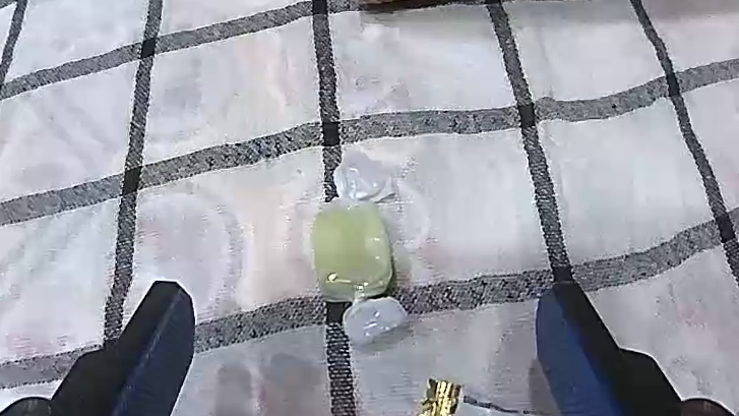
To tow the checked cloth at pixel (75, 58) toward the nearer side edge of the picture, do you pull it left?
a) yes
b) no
a
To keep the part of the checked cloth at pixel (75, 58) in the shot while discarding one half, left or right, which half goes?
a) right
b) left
a
